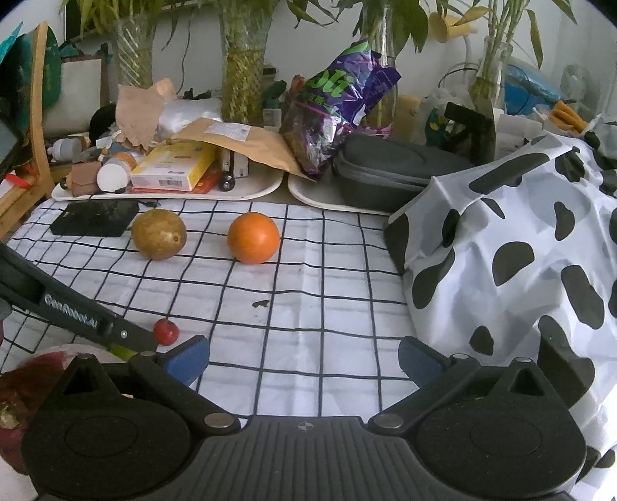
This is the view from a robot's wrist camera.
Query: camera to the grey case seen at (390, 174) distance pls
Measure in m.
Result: 0.311 m
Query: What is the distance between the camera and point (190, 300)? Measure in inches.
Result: 10.0 in
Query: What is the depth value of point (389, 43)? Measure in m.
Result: 0.355 m
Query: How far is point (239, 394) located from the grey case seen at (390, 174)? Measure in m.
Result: 0.275 m
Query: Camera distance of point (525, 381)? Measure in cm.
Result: 6.4 cm
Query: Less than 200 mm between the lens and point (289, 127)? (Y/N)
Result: N
